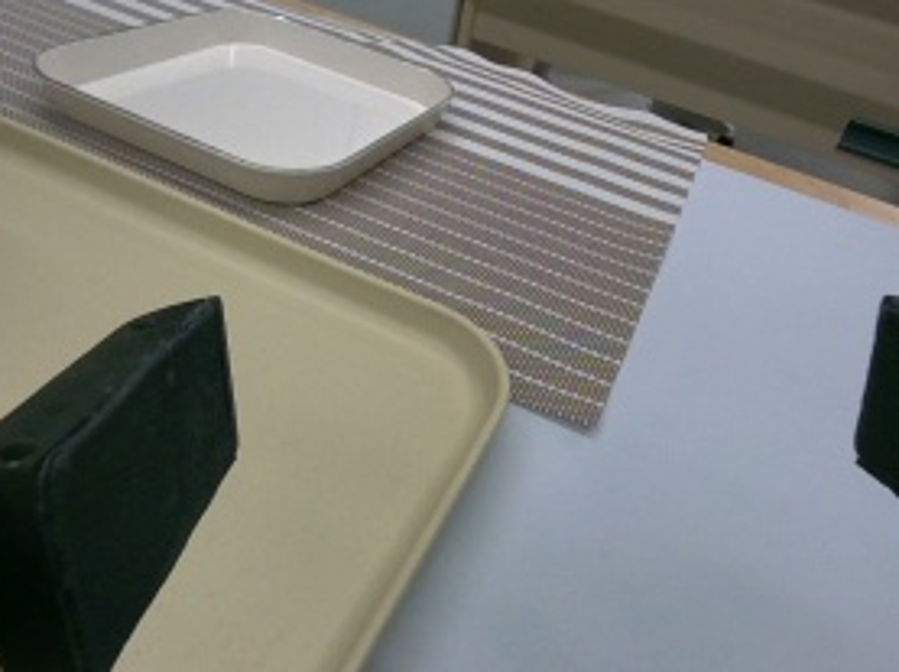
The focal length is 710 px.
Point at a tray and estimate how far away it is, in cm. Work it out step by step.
Pixel: (241, 95)
Edge pixels: (80, 43), (393, 151)
Apparent size = √((393 − 80)² + (151 − 43)²) = 331 px
Actual size ≈ 15.3 cm
Distance = focal length × actual size ÷ apparent size = 710 × 15.3 ÷ 331 = 32.8 cm
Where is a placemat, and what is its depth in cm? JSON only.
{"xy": [514, 219], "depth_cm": 30.6}
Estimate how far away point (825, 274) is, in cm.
32.2
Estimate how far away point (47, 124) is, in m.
0.288
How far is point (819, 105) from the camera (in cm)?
131.2
